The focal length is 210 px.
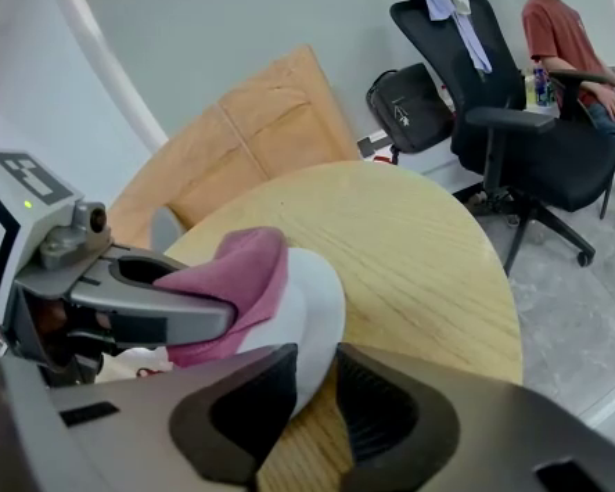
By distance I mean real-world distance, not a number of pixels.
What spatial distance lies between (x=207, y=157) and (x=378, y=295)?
37.81 inches

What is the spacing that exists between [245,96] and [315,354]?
90.1 centimetres

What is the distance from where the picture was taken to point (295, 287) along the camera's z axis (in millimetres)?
162

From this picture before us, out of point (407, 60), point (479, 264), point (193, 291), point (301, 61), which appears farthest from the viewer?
point (407, 60)

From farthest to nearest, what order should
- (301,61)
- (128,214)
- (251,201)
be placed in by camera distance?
(128,214), (301,61), (251,201)

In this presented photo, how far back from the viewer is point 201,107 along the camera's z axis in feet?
2.900

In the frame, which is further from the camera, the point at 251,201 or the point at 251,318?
the point at 251,201

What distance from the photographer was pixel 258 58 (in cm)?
77.0

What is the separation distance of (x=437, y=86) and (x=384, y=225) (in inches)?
44.09

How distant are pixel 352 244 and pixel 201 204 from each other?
100.6 centimetres

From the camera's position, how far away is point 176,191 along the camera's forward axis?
93.0cm

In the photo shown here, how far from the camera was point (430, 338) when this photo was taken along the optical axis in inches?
3.76

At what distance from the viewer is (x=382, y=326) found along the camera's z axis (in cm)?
11.4

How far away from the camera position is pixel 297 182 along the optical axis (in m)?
0.351

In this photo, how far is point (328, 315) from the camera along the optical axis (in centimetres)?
13.3

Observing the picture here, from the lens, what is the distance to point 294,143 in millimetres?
808

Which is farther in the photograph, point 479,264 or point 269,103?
point 269,103

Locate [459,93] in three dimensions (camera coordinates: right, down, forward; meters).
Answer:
(0.514, -0.522, 0.510)

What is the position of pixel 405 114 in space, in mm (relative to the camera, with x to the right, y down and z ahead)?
(447, -609, 805)

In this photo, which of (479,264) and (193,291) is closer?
(479,264)

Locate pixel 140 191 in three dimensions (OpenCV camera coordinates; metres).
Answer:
(-0.887, -0.281, 0.922)

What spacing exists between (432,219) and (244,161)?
0.870 metres

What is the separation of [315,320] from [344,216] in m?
0.113
